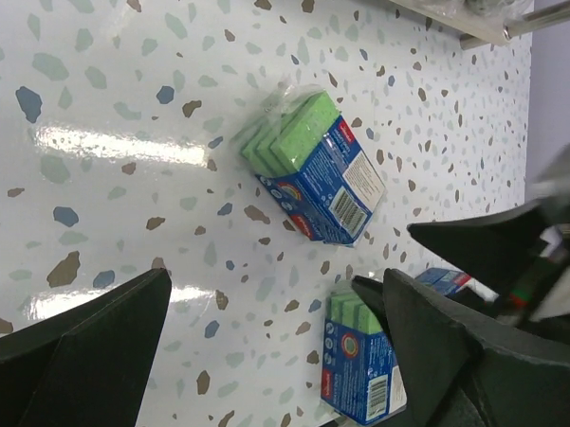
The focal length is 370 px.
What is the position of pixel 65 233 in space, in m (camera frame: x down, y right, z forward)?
(0.013, -0.146, 0.248)

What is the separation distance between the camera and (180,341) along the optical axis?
0.989ft

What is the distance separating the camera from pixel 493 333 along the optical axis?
0.261 feet

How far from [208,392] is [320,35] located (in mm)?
360

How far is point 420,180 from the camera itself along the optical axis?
1.669ft

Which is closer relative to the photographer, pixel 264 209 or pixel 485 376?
pixel 485 376

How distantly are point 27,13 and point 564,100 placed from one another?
2.919 feet

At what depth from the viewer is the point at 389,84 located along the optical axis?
1.496 ft

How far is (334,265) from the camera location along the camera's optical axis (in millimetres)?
408

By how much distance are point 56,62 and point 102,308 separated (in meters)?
0.21

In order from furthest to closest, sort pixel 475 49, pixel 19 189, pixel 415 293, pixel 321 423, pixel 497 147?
pixel 497 147 > pixel 475 49 > pixel 321 423 > pixel 19 189 > pixel 415 293

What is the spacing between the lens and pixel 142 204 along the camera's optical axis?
279mm

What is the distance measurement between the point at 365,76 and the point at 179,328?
336mm

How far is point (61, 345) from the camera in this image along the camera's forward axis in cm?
8.0

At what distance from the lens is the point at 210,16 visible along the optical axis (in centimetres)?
30.5

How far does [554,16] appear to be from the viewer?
0.47 meters

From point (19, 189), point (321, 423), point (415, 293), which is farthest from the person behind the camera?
point (321, 423)

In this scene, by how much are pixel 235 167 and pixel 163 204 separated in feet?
0.23

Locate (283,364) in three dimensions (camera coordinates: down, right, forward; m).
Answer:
(0.151, -0.002, 0.369)

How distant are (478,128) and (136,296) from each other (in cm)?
64.1

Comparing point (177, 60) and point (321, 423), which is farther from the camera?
point (321, 423)

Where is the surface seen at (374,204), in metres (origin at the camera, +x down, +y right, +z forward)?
(-0.009, 0.084, 0.346)
